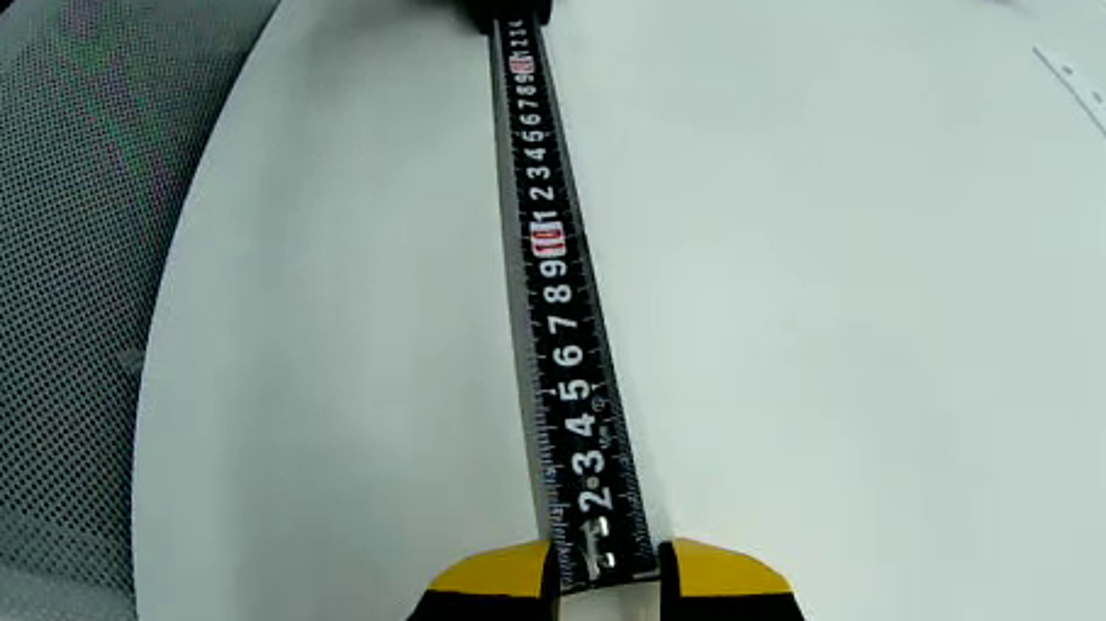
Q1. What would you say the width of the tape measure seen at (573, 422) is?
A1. 27 millimeters

